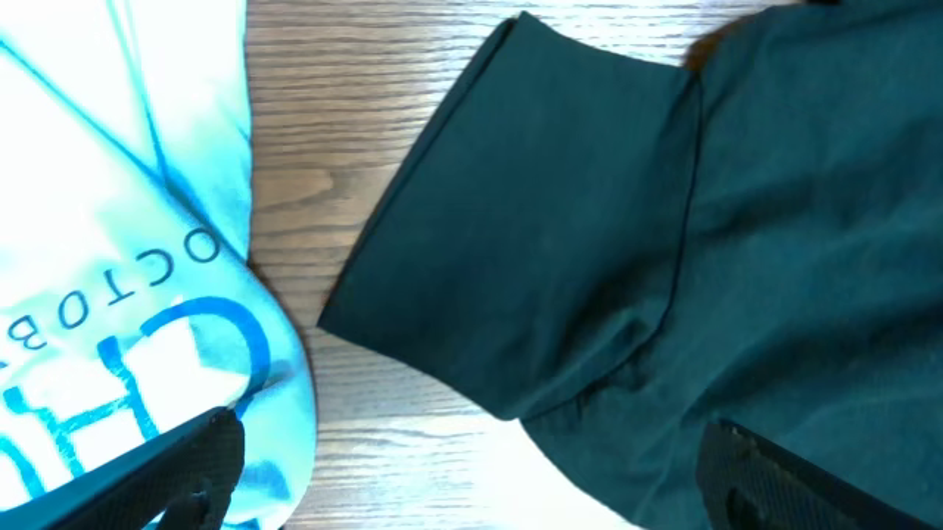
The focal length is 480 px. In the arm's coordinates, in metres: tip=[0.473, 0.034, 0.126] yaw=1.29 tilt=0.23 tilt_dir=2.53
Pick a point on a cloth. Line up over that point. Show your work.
Cloth: pixel (646, 262)
Spot straight below the gripper: (450, 273)
Gap right in the picture ≈ 0.086 m
Gap up in the picture ≈ 0.008 m
Picture right, in the arm's axes = (cos(yaw), sin(yaw)) = (cos(1.29), sin(1.29)) = (0.277, 0.961)
Picture up, in the arm's axes = (-sin(yaw), cos(yaw)) = (-0.961, 0.277)
Move = gap right × picture right + gap up × picture up = 0.086 × (0.277, 0.961) + 0.008 × (-0.961, 0.277) = (0.016, 0.085) m
Goal = tip + move = (0.473, 0.034) + (0.016, 0.085) = (0.489, 0.119) m
Distance to move = √(0.016² + 0.085²) = 0.086 m
Lined up before the move (within 0.02 m)? 0.086 ≥ 0.02, so no
